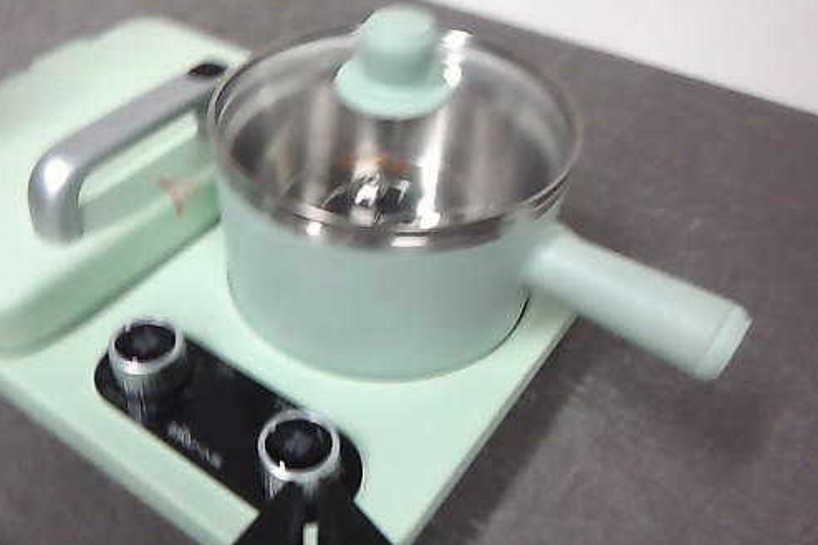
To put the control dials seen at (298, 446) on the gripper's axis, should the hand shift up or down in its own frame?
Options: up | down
down
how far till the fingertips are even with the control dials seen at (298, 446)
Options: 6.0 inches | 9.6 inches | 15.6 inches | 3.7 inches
6.0 inches
